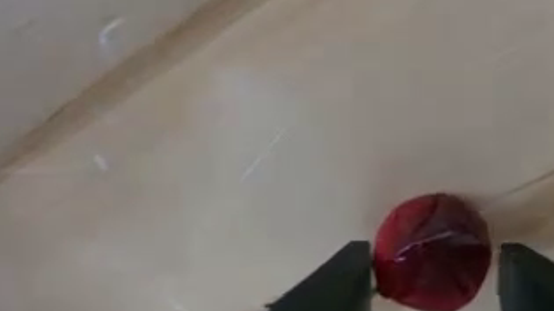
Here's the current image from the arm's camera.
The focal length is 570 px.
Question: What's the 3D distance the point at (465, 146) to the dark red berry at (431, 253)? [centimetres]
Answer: 2.0cm.

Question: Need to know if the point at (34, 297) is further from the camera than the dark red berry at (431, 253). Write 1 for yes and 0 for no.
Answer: 1

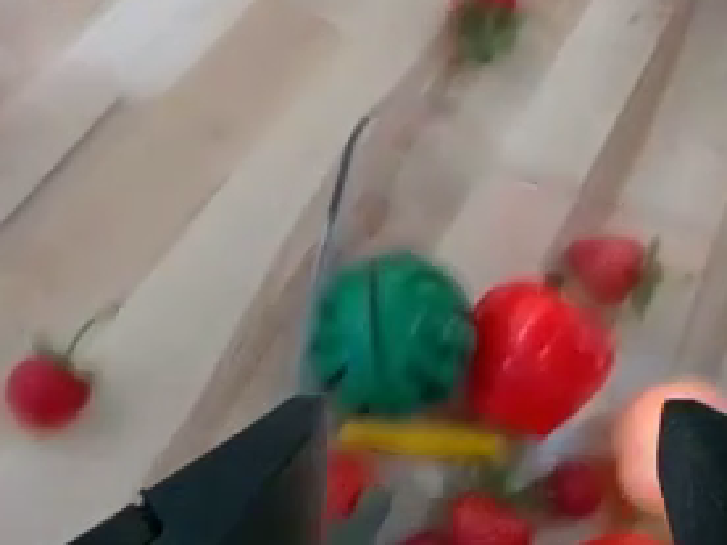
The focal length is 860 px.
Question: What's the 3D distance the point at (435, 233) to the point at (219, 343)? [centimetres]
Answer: 10.9cm.

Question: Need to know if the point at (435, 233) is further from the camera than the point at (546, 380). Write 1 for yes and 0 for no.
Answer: 1

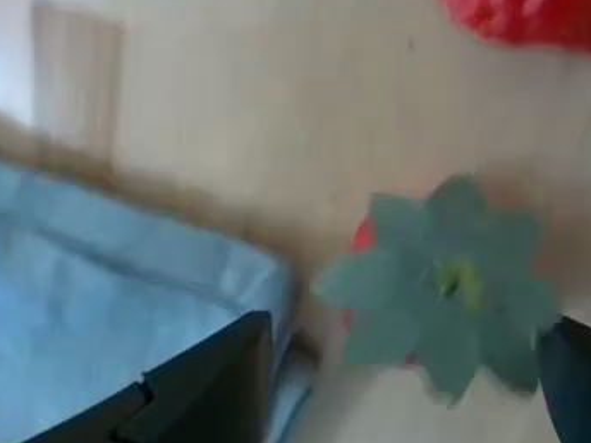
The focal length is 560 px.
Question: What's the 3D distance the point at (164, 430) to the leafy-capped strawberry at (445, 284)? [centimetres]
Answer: 5.1cm.

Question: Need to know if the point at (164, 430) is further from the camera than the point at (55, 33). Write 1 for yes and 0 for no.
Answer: 0

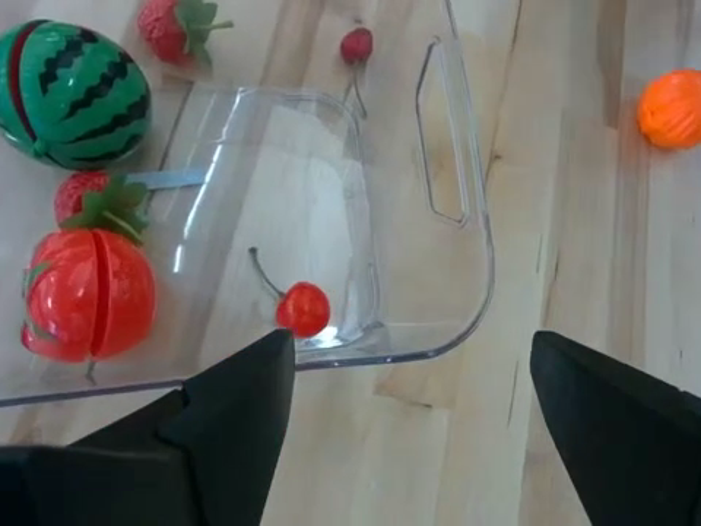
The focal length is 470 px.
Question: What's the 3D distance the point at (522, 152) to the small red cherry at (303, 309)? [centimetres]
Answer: 17.3cm.

